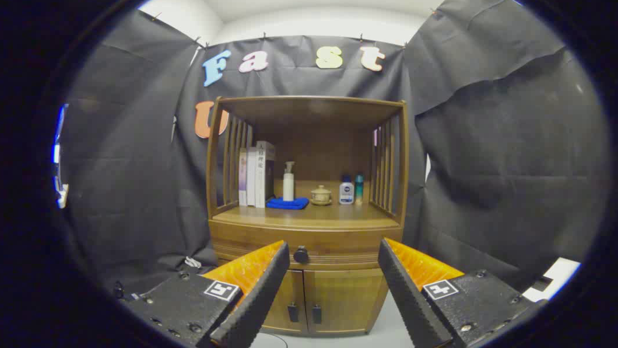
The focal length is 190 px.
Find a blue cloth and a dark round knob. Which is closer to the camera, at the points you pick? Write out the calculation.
Blue cloth: pixel (276, 202), depth: about 64.9 cm
Dark round knob: pixel (299, 255), depth: about 40.5 cm
Depths: 40.5 < 64.9
Closer: dark round knob
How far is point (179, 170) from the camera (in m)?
0.973
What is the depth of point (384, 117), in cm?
59.9
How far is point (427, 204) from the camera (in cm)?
100.3
